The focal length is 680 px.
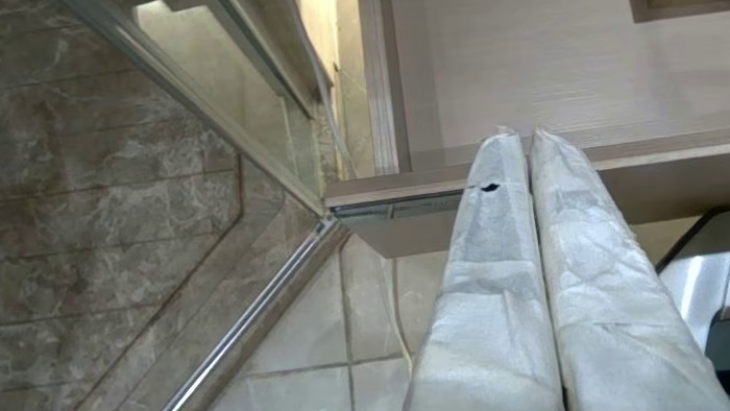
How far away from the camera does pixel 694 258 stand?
0.549m

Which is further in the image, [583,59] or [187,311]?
[187,311]

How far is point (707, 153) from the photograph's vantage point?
1.218 ft

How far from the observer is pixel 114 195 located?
2.865 feet

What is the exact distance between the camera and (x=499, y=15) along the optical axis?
607 millimetres

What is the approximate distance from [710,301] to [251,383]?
0.515 meters

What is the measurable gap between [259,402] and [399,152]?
433 millimetres

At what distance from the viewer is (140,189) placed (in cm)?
87.0

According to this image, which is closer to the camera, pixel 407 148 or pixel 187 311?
pixel 407 148

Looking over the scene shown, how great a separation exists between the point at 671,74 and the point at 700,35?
0.159ft

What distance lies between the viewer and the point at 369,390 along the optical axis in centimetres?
79.4

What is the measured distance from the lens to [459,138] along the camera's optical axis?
0.585 metres

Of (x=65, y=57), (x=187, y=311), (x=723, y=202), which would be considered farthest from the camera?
(x=65, y=57)

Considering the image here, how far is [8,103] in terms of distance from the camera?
0.931 meters

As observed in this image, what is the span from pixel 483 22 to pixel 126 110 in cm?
50.2

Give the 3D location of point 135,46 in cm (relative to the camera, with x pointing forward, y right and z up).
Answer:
(37.0, -11.7, 8.3)

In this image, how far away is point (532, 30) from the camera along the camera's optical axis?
59.9 cm

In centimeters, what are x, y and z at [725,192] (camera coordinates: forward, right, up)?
(48.3, 27.6, 0.9)

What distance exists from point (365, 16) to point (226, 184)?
1.350ft

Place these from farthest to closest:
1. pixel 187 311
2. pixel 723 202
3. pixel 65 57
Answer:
pixel 65 57 > pixel 187 311 > pixel 723 202

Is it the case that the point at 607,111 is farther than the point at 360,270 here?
No

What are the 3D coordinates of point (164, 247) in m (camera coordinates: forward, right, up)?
(0.846, -0.232, -0.050)

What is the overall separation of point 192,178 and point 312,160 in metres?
0.158
